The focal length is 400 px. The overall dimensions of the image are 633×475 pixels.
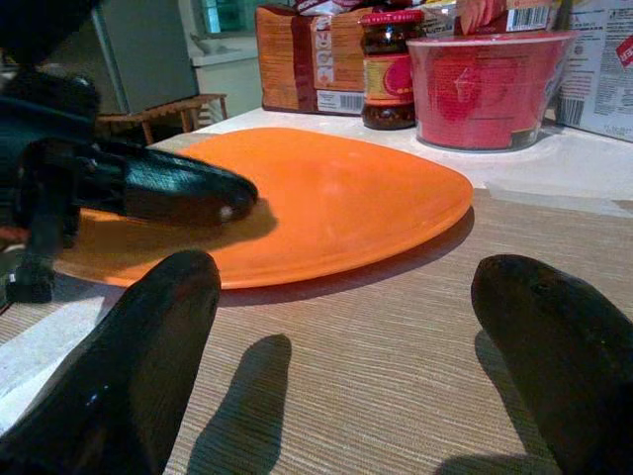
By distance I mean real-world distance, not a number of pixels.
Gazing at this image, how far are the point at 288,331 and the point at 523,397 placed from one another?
79mm

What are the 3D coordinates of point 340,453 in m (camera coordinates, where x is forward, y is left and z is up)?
(0.100, -0.006, -0.056)

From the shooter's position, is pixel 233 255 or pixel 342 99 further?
pixel 342 99

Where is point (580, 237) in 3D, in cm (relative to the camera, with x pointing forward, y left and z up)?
(18.7, -12.5, -0.2)

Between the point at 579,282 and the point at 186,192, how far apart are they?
150mm

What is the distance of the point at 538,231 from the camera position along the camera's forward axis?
195 millimetres

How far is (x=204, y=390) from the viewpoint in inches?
4.77

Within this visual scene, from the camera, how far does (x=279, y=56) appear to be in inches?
19.87

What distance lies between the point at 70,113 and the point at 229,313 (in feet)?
0.320

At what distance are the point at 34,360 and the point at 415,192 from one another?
190mm

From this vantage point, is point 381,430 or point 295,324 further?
point 295,324

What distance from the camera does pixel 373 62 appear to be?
0.394m

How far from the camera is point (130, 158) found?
6.51 inches

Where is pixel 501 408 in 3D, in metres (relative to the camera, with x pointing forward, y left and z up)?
(0.107, -0.050, -0.048)

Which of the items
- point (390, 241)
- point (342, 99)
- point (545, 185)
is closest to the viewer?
point (390, 241)

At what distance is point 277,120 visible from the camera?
496 mm

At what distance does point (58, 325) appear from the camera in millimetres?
156

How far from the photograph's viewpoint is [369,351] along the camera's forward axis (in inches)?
5.12

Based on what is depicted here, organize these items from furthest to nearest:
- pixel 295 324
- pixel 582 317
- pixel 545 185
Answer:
pixel 545 185, pixel 295 324, pixel 582 317

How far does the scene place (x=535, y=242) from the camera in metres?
0.186

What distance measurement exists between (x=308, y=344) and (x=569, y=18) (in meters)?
0.376

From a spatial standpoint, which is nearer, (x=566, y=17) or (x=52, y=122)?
(x=52, y=122)

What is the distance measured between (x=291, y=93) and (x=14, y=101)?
408 millimetres
